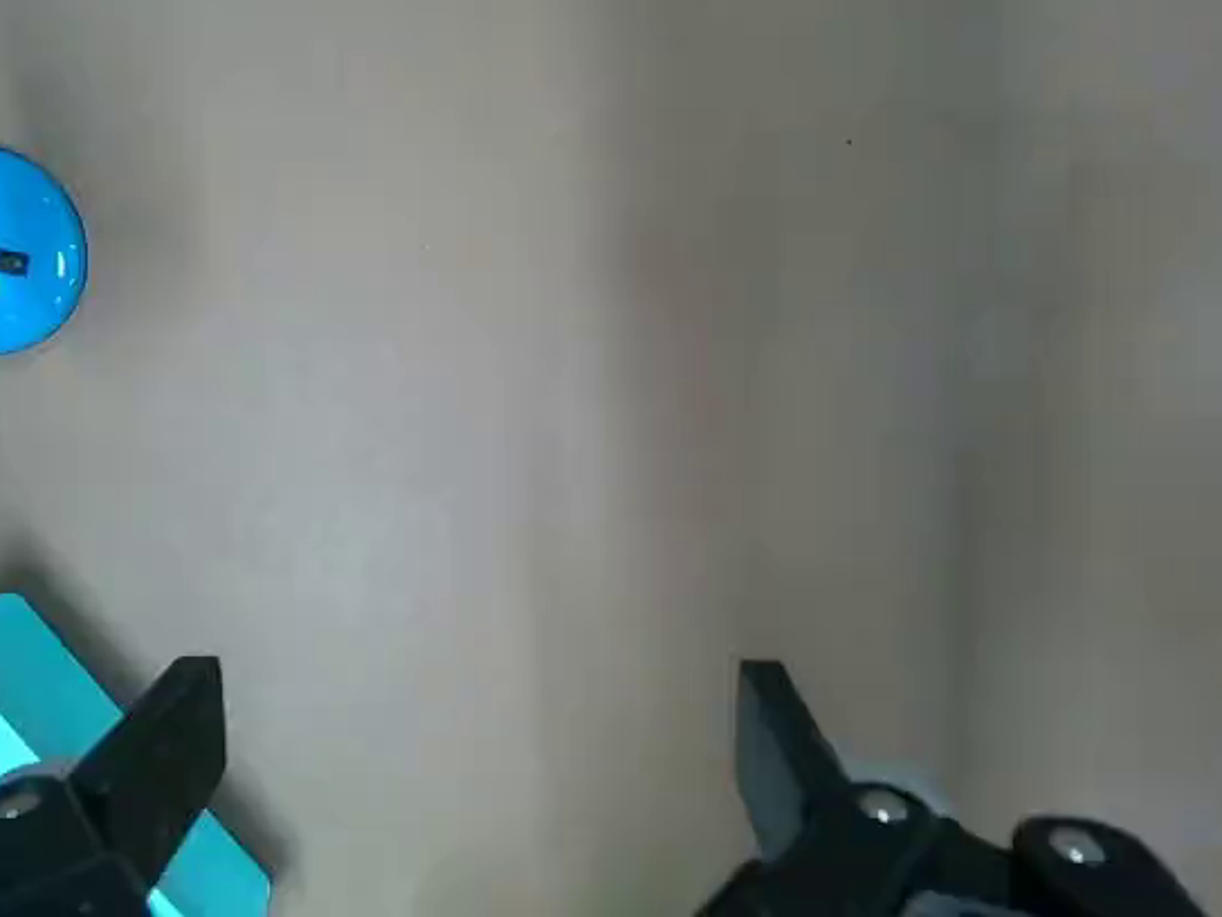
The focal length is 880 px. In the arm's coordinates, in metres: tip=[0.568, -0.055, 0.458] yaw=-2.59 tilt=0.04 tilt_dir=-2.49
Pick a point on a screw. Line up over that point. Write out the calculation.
Screw: pixel (1074, 843)
Going straight down, the gripper lands at: (504, 381)
Offset right in the image ~ 0.063 m
Offset up in the image ~ 0.012 m, ignoring height (the point only appears below the landing spot because of the viewpoint)
Image right, in the arm's axes = (cos(yaw), sin(yaw)) = (cos(-2.59), sin(-2.59)) = (-0.852, -0.524)
Image up, in the arm's axes = (-sin(yaw), cos(yaw)) = (0.524, -0.852)
Move = offset right * image right + offset up * image up = 0.063 * (-0.852, -0.524) + 0.012 * (0.524, -0.852) = (-0.047, -0.043) m
Goal = tip + move = (0.568, -0.055) + (-0.047, -0.043) = (0.521, -0.098) m
Distance to move = sqrt((-0.047)**2 + (-0.043)**2) = 0.064 m
Lined up before the move (within 0.02 m)? 0.064 >= 0.02, so no
